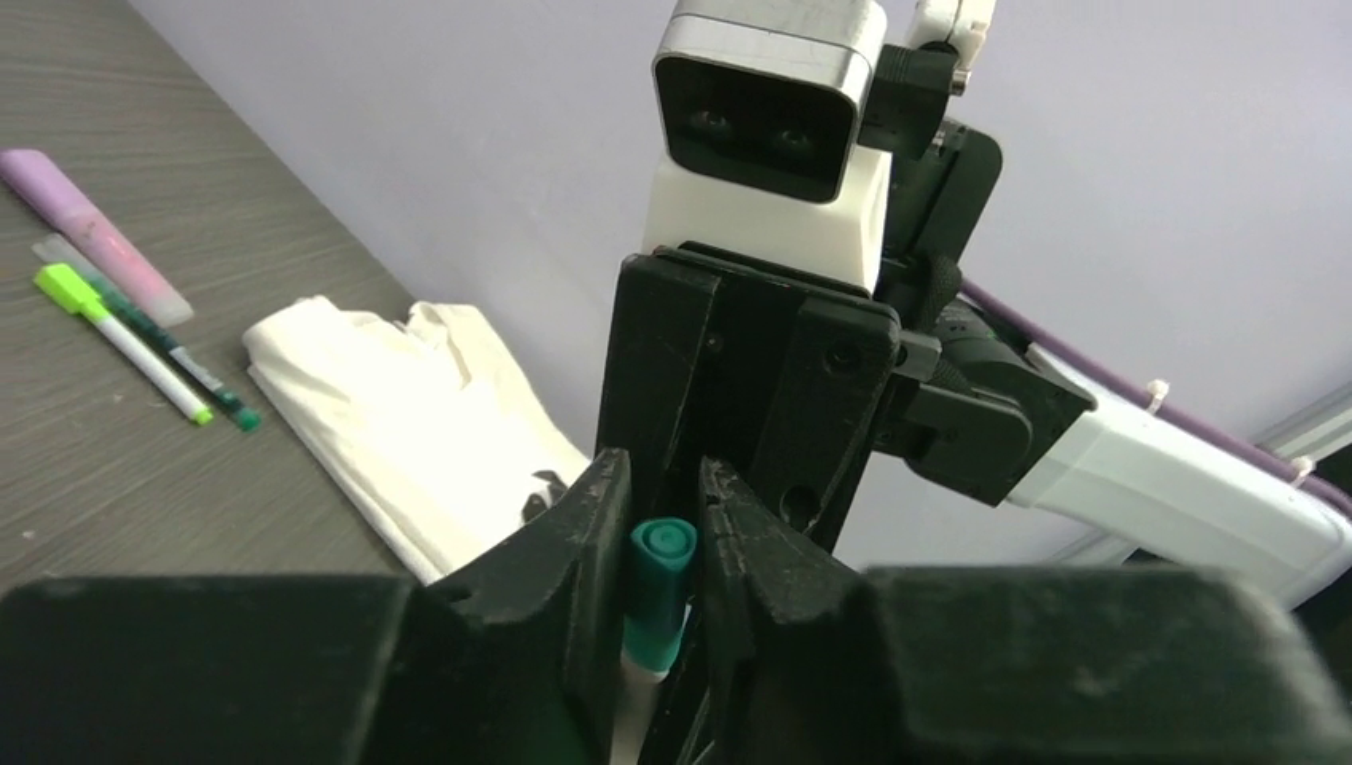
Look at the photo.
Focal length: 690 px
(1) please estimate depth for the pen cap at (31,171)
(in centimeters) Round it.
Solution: 37 cm.
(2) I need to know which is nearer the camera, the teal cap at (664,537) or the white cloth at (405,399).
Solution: The teal cap.
